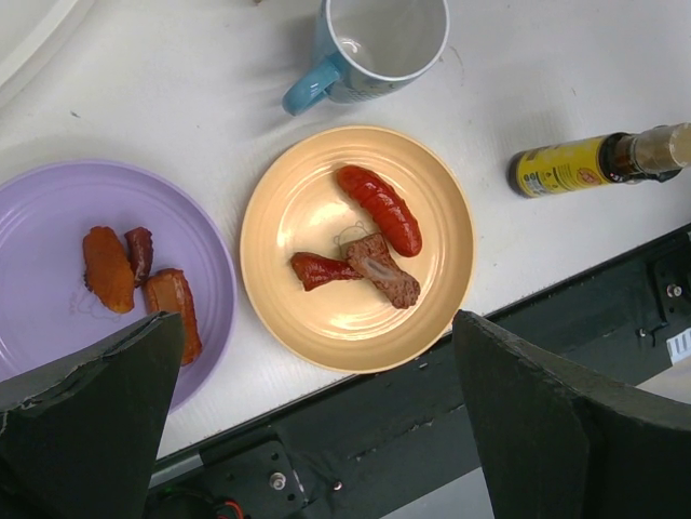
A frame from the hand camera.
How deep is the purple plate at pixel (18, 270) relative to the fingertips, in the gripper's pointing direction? 0.129m.
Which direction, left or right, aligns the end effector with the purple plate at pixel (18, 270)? Left.
